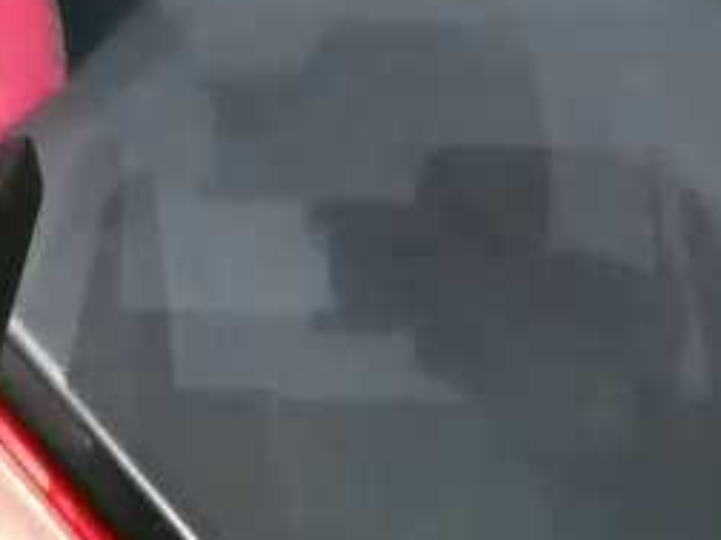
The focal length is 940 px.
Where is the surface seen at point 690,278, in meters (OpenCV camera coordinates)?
(0.071, 0.002, 0.204)

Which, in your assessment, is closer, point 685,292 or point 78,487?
point 78,487

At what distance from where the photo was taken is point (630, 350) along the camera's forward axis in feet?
0.643

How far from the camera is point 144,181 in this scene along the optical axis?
18.0 cm

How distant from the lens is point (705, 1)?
223mm

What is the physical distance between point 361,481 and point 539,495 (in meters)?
0.035

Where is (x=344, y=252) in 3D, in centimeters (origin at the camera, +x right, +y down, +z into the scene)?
(-0.3, -0.4, 18.6)

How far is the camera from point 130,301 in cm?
17.4

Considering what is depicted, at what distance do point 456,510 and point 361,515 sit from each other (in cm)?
1.8

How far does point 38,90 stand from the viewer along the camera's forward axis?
0.174 metres

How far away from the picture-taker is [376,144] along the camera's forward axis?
0.635 ft

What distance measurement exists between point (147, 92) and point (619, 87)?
106mm

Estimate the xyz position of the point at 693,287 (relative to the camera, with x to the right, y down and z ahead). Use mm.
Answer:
(72, 3, 203)

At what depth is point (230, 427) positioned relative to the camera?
17.3cm

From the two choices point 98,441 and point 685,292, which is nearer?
point 98,441

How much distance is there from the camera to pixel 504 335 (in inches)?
7.48

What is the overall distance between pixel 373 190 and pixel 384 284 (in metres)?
0.020

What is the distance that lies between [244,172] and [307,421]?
0.050 metres

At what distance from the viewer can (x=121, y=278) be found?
0.572 feet

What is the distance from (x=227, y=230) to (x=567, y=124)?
3.15 inches
